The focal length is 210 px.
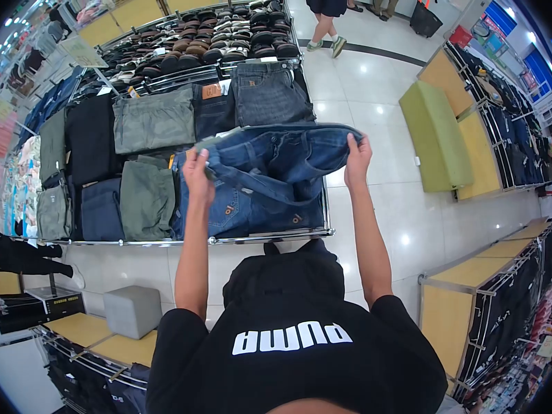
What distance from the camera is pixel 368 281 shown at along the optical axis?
411 mm

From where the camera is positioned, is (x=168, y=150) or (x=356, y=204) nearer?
(x=356, y=204)

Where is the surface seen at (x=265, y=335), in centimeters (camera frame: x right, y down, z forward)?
(-1.5, 20.2, 28.8)

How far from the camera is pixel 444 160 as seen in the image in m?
1.251

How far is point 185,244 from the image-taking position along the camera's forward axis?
41.0 cm

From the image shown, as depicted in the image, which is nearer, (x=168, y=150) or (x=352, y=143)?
(x=352, y=143)

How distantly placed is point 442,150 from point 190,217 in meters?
1.796

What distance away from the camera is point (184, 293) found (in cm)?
38.7

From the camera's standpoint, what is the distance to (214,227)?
67.1 cm

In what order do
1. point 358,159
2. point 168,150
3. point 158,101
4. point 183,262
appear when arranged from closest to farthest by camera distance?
point 183,262 → point 358,159 → point 158,101 → point 168,150

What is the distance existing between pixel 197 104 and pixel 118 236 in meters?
0.621

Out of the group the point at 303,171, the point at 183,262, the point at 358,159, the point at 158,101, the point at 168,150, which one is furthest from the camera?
the point at 168,150

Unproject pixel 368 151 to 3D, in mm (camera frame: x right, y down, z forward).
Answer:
(213, -127, 442)

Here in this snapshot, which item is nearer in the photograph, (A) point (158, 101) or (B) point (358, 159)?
(B) point (358, 159)

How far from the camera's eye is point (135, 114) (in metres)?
0.644

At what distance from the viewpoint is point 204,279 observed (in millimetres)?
416

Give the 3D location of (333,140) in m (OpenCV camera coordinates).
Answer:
(0.135, -0.155, 0.464)

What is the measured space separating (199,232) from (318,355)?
321mm

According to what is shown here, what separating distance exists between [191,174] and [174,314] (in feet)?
0.926

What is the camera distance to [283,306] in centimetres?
37.2

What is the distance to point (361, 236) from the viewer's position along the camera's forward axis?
0.438 m

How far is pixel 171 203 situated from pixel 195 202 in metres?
0.346

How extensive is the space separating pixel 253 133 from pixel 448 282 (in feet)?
5.154
